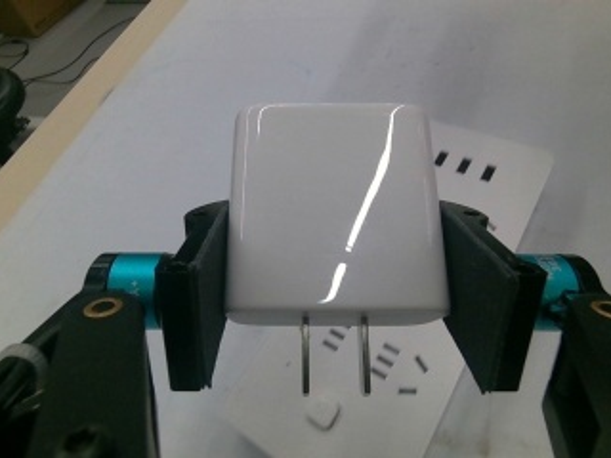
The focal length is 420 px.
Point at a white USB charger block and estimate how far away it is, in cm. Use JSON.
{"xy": [337, 262], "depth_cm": 9.4}
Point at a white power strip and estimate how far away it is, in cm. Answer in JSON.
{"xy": [335, 424], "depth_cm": 17.3}
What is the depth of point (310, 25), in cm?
42.0
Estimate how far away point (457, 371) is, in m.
0.177
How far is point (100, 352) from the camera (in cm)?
6.1
